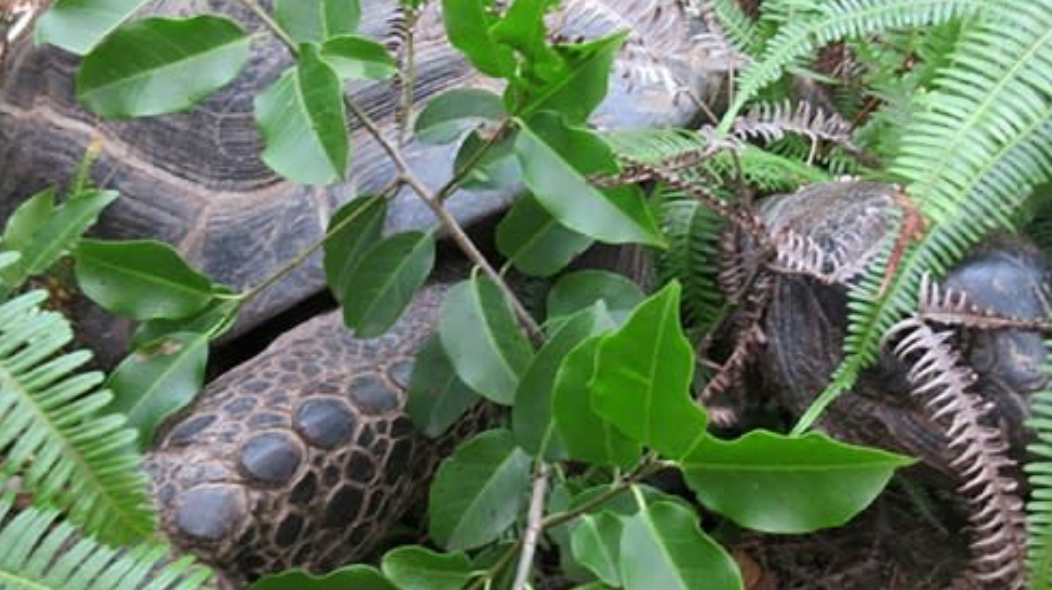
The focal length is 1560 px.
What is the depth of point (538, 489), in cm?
97.1
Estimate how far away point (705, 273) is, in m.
1.311
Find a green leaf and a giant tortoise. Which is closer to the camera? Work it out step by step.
Green leaf: pixel (787, 478), depth ≈ 82.5 cm
Giant tortoise: pixel (264, 228), depth ≈ 139.0 cm
Compare the depths: 82.5 < 139.0
Answer: green leaf
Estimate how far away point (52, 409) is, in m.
0.764
